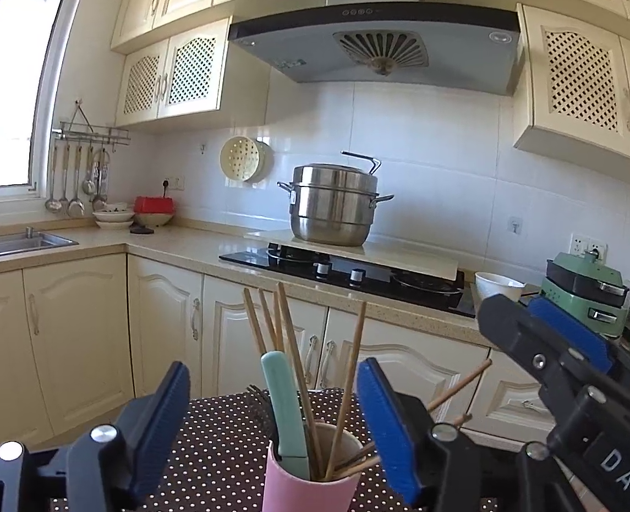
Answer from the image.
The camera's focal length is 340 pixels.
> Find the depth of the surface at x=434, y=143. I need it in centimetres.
121.0
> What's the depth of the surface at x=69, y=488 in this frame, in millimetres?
47
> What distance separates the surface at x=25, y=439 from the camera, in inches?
28.8
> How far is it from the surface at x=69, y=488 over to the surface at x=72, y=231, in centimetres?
163.9
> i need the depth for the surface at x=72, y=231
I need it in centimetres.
128.2
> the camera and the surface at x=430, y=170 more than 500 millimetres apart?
Yes.
